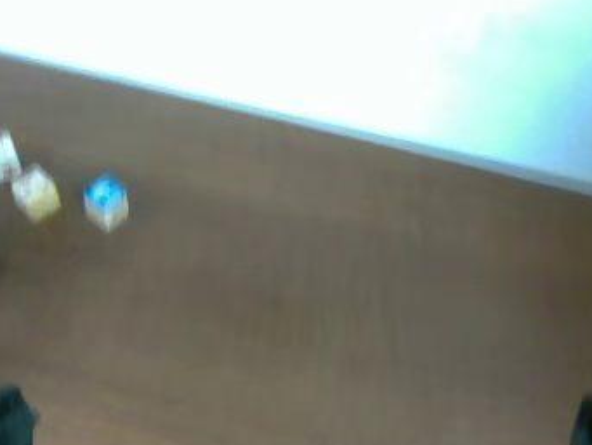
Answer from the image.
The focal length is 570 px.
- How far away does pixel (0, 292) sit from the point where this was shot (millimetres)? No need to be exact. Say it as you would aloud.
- five hundred eight millimetres
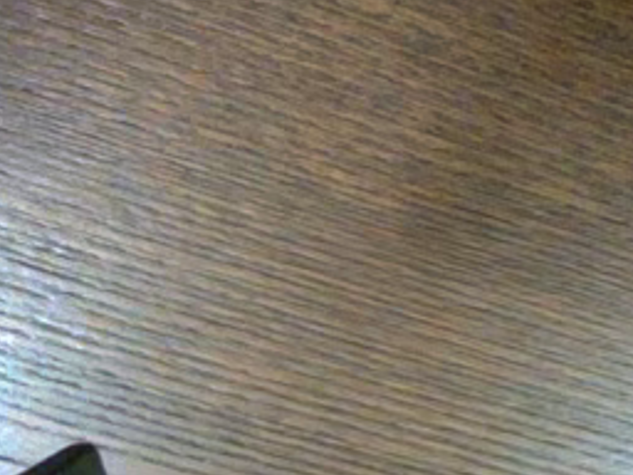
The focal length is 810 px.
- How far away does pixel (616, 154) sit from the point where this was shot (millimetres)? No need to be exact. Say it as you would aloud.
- one hundred eighteen millimetres
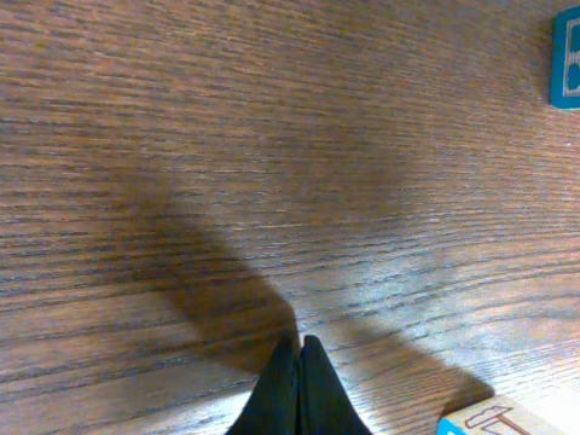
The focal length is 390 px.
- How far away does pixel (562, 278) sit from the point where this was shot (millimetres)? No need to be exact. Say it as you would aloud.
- one hundred forty-nine millimetres
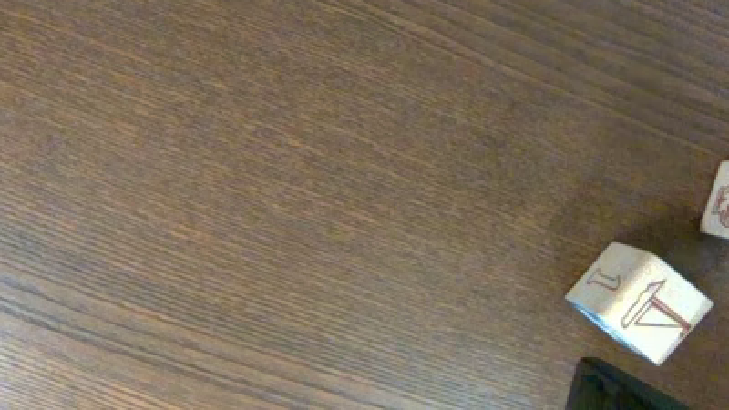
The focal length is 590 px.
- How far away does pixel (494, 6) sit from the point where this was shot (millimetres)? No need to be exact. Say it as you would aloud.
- two hundred forty-three millimetres
